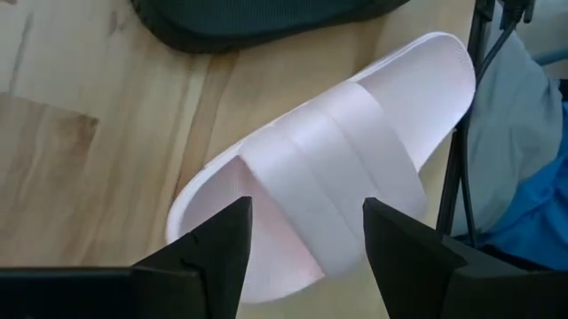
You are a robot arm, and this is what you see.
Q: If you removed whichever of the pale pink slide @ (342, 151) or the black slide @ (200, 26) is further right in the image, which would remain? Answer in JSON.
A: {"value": "the black slide"}
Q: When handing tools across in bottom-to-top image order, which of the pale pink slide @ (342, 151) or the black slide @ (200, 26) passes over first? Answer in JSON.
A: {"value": "the pale pink slide"}
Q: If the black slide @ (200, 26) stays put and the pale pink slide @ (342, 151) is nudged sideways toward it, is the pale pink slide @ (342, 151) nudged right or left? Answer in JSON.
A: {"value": "left"}
